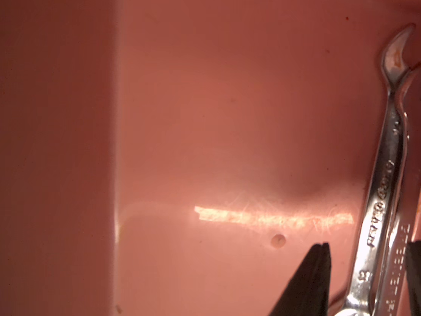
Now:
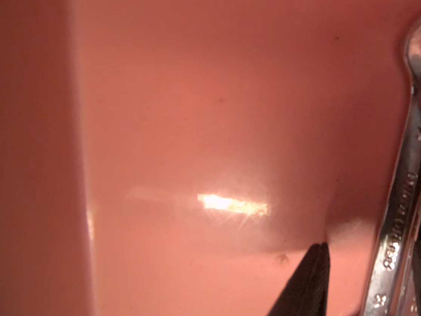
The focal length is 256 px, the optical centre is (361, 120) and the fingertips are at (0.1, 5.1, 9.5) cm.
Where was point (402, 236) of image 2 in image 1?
[383, 217]
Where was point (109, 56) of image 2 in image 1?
[143, 64]
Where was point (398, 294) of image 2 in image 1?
[379, 270]
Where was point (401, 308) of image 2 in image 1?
[381, 283]
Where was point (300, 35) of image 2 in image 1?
[298, 49]
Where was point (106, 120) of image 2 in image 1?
[137, 116]
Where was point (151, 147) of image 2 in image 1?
[173, 141]
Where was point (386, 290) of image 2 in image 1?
[369, 266]
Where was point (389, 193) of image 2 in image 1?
[371, 180]
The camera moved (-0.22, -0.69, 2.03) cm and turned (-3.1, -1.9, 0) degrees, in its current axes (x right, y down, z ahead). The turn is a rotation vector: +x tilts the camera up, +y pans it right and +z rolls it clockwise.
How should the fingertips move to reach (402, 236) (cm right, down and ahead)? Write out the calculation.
Same point in image 1: (383, 217)
Lens distortion: small
Corrected for the turn = (383, 217) rotated by (3.1, 1.9, 0) degrees = (391, 202)
Shift in y = 202 - 236 = -34 px
Pixels from centre = 202 - 120 = 82 px
Depth = (focal length * move down - pixels from centre * move ahead) / shift = (256 * (-0.69) - 82 * 2.03) / (-34) = (-176.64 - 166.46) / (-34) = -343.1 / (-34) = 10.1 cm
Right of the camera: about 1.7 cm
Down from the camera: about 4.3 cm
From the fingertips = (right, down, depth) - fingertips = (1.7, 4.3, 10.1) - (0.1, 5.1, 9.5) = (1.6, -0.8, 0.6) cm
Between the fingers? maybe
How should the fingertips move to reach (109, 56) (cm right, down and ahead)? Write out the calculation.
Same point in image 1: (143, 64)
Lens distortion: small
Corrected for the turn = (143, 64) rotated by (3.1, 1.9, 0) degrees = (155, 51)
Shift in x = 155 - 109 = 46 px
Pixels from centre = 155 - 361 = -206 px
Depth = (focal length * move right - pixels from centre * move ahead) / shift = (256 * (-0.22) - (-206) * 2.03) / 46 = (-56.32 - (-418.18)) / 46 = 361.86 / 46 = 7.9 cm
Right of the camera: about -7.8 cm
Down from the camera: about -1.8 cm
From the fingertips = (right, down, depth) - fingertips = (-7.8, -1.8, 7.9) - (0.1, 5.1, 9.5) = (-7.9, -6.9, -1.6) cm
Between the fingers? no
